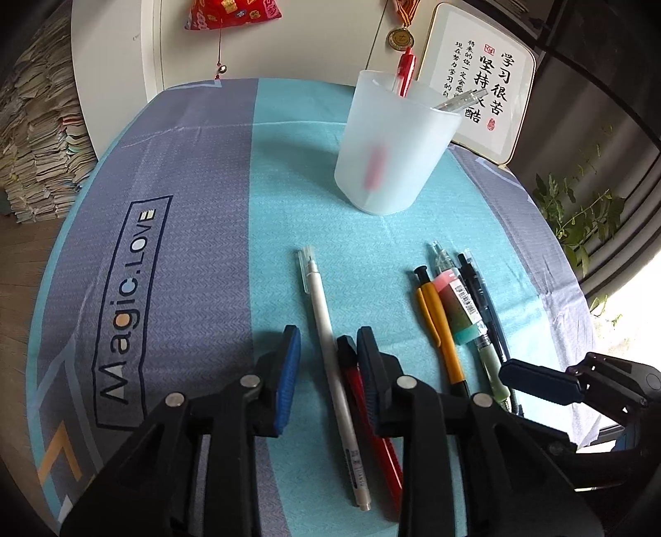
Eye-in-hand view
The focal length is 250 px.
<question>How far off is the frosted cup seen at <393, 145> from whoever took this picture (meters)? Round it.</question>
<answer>The camera is 0.14 meters from the frosted cup seen at <393, 145>.</answer>
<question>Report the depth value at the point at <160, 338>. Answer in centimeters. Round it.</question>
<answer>It's 11 centimeters away.</answer>
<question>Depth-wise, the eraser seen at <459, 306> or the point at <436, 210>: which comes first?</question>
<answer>I'd say the eraser seen at <459, 306>.</answer>
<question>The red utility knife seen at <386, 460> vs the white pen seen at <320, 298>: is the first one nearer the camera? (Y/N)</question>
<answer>Y</answer>
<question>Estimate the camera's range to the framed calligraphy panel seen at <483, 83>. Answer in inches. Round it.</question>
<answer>Its depth is about 10 inches.</answer>
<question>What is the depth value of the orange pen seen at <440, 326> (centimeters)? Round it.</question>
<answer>I'd estimate 14 centimeters.</answer>
